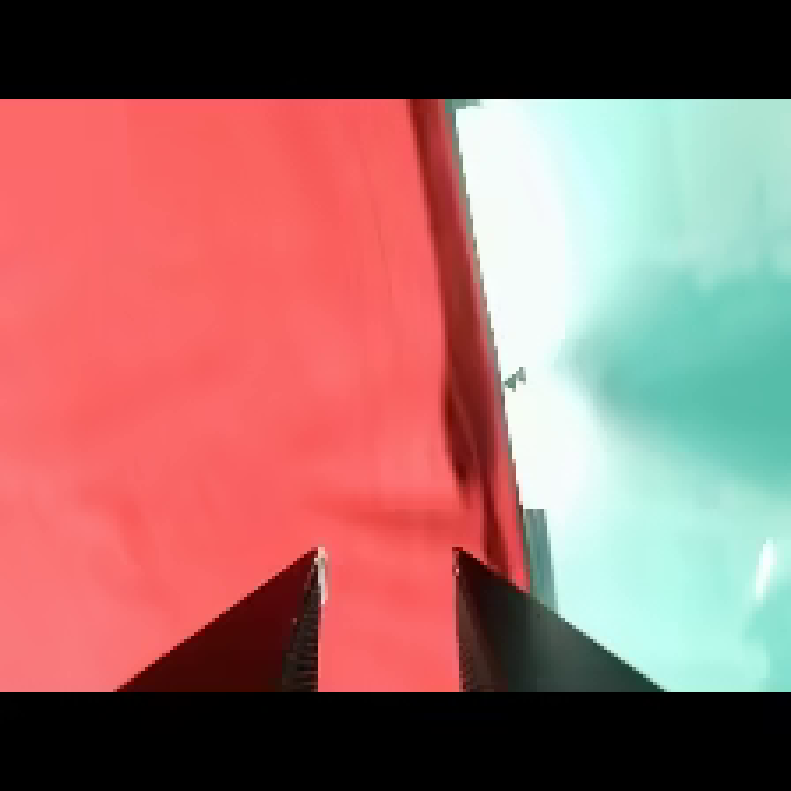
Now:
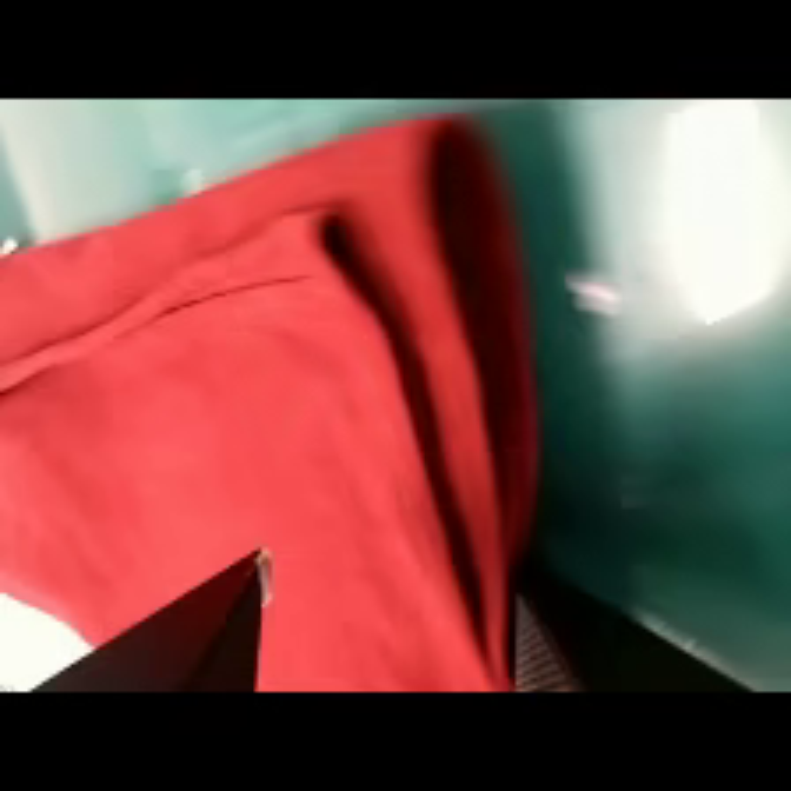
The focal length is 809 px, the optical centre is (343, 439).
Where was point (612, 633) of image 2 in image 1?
on the gripper
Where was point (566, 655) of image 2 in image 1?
on the gripper
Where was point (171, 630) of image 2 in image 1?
on the gripper
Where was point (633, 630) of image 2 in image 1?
on the gripper
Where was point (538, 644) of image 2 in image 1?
on the gripper
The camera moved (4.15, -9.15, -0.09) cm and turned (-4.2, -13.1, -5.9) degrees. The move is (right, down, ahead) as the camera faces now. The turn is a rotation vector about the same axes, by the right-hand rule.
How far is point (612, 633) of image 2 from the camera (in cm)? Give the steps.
Same point in image 1: it moves with the camera, so can't triangulate
Estimated depth ≈ 14.4 cm
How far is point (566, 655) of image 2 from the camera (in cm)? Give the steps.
Same point in image 1: it moves with the camera, so can't triangulate
Estimated depth ≈ 14.8 cm
